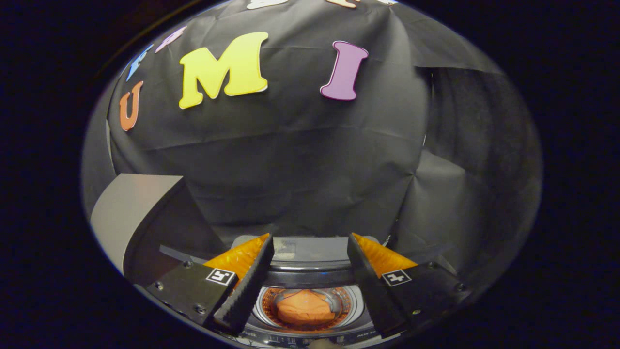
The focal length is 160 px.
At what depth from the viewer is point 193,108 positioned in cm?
38.0

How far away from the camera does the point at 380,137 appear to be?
515 millimetres

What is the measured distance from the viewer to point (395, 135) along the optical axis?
496mm

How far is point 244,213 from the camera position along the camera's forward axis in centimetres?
75.1

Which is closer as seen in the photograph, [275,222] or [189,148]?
[189,148]

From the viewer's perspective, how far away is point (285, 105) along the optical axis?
0.449m

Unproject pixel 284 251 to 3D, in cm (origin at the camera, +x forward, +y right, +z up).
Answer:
(27.8, -6.2, -17.6)

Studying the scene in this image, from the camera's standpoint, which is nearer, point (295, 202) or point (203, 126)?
point (203, 126)

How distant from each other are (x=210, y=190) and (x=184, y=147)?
0.893 ft

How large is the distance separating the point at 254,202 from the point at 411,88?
2.893 ft

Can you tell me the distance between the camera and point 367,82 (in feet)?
1.366

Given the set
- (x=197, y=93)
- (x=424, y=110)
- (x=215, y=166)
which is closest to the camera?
(x=197, y=93)

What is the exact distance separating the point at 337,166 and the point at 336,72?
0.408 m

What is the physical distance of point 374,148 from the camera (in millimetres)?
543

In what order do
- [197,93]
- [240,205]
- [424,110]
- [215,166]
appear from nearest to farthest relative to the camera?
[197,93], [424,110], [215,166], [240,205]

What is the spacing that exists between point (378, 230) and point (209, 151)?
2.857 feet

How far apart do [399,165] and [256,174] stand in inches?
22.27

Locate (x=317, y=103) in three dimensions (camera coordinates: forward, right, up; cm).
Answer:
(45.7, 1.2, 27.2)

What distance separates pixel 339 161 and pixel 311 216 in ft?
1.231

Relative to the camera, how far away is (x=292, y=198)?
2.351 ft

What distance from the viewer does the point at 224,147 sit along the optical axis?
0.503m

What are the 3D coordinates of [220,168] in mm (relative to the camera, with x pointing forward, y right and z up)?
(559, -385, 36)

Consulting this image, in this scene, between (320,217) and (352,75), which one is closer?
(352,75)
